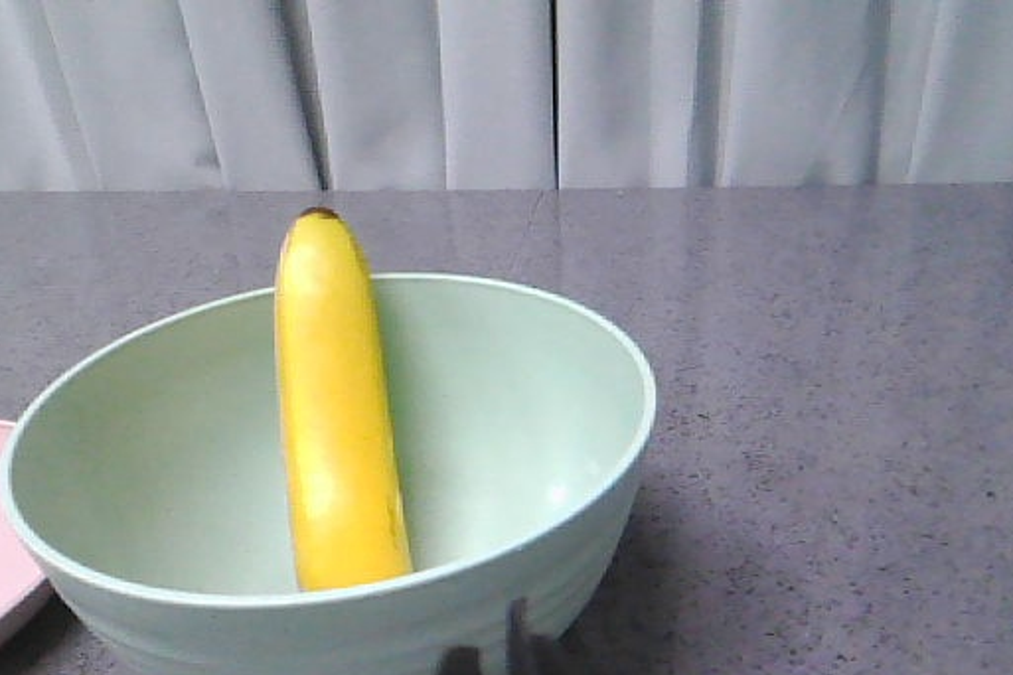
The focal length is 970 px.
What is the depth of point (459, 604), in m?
0.236
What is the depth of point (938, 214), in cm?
68.4
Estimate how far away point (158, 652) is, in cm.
24.5
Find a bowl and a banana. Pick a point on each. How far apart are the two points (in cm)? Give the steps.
Bowl: at (145, 502), depth ≈ 34.8 cm
Banana: at (328, 360), depth ≈ 34.6 cm
Difference across the image ≈ 8.3 cm
Depth difference = 34.8 - 34.6 = 0.2 cm
Straight-line distance = √(difference across the image² + depth difference²) = √(8.3² + 0.2²) = 8.3 cm
